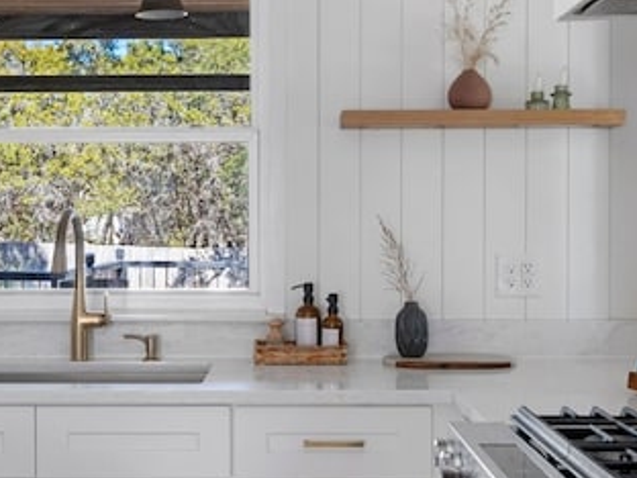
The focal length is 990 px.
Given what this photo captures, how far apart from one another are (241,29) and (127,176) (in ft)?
1.84

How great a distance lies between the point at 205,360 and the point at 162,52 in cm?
94

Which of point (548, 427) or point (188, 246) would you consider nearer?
point (548, 427)

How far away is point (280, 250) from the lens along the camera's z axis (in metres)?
2.87

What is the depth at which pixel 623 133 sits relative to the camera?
291cm

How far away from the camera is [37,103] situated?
2.95m

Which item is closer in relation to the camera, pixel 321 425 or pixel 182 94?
pixel 321 425

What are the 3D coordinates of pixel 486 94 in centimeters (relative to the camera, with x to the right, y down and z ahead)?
(46, -40, 278)

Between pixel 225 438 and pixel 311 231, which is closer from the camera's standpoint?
pixel 225 438

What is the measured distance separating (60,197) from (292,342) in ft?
2.74

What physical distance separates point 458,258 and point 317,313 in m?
0.45

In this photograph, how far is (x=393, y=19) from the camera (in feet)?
9.45

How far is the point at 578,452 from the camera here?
57.1 inches

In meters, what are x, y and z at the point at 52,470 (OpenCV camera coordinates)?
(-0.64, 0.55, 2.32)

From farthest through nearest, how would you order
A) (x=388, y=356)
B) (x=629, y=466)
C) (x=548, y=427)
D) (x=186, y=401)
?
(x=388, y=356) → (x=186, y=401) → (x=548, y=427) → (x=629, y=466)

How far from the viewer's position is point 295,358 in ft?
8.94

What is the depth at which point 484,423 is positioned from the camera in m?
1.85

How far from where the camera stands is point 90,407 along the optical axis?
7.65 feet

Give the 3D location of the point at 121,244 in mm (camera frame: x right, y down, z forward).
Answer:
(-598, 16, 2959)

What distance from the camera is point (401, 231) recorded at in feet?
9.49

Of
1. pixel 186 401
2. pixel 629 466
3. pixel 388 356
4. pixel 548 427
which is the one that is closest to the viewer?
pixel 629 466

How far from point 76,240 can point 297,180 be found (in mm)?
663

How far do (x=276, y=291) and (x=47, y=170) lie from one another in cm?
79
